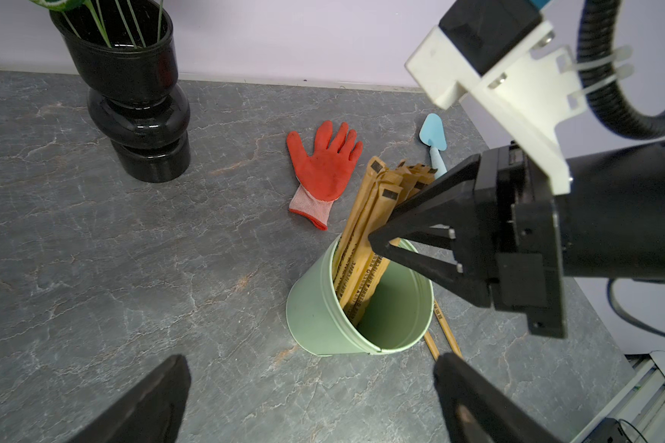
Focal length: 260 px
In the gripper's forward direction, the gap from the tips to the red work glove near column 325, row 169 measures 381 millimetres.
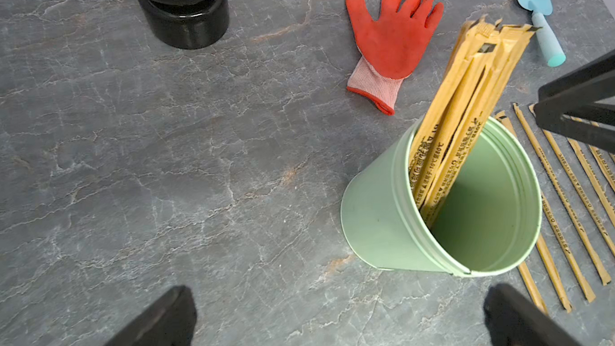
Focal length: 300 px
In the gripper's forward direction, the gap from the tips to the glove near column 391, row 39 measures 366 millimetres.
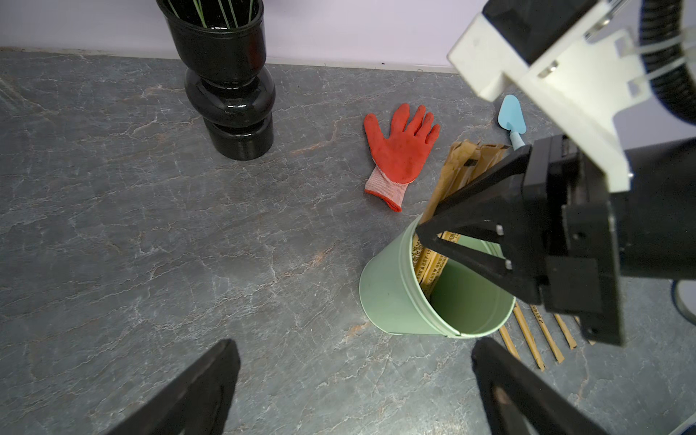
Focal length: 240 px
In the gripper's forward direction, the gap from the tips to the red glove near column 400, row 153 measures 370 millimetres.
